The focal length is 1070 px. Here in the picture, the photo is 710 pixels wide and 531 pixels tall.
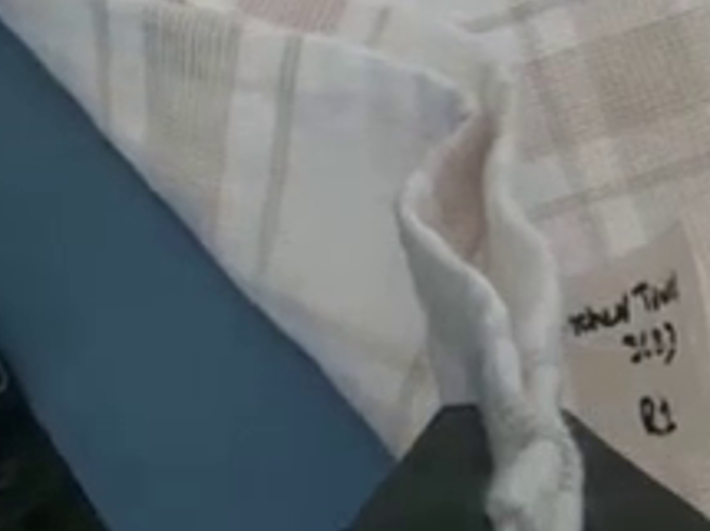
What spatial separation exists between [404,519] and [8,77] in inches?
7.02

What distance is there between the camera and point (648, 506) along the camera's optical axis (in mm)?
80

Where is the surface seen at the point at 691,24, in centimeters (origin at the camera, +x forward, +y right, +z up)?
(20.3, 6.5, 4.7)

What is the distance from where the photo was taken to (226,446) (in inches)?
8.32

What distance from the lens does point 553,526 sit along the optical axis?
0.262 ft

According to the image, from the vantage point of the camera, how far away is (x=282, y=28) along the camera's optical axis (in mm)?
208

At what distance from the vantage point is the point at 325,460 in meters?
0.207

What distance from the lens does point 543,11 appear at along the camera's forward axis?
0.684 feet

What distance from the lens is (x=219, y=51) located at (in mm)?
202

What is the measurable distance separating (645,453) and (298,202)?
0.258 ft

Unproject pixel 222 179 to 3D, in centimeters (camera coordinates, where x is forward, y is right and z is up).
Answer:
(20.4, -2.5, 1.6)

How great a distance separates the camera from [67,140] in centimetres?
22.4

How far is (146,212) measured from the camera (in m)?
0.220

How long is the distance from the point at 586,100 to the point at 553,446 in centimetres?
12.8

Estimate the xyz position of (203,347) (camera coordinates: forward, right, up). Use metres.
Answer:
(0.214, -0.030, -0.016)

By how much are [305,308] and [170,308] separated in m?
0.033

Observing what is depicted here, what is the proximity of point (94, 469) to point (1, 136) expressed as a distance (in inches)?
2.83

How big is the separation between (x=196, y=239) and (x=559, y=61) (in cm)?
8.0
